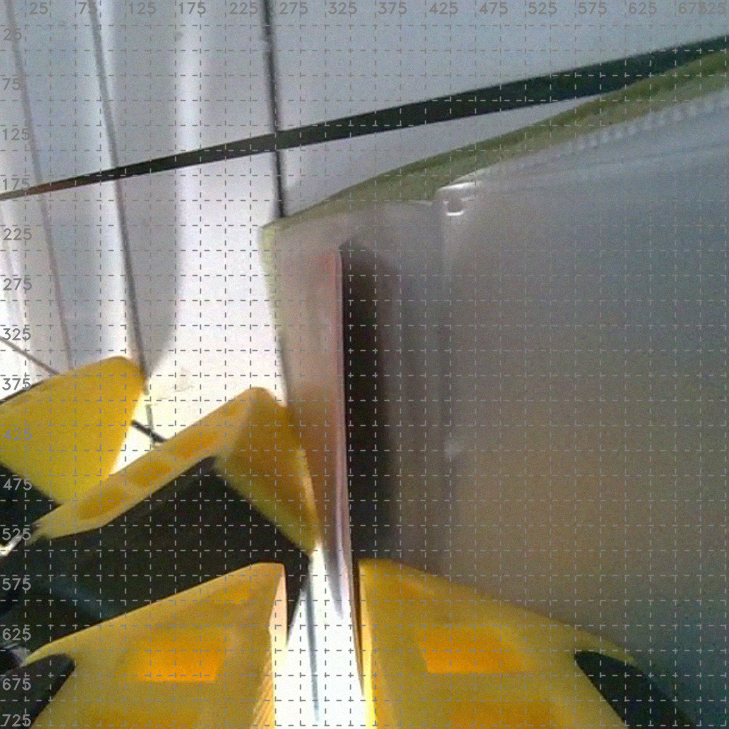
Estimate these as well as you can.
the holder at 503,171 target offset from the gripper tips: 2.8 centimetres to the right, 5.9 centimetres up and 2.8 centimetres forward.
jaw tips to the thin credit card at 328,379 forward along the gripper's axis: 4.2 centimetres.
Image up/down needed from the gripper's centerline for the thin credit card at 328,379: Up.
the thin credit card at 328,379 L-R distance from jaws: 0.3 centimetres to the right.
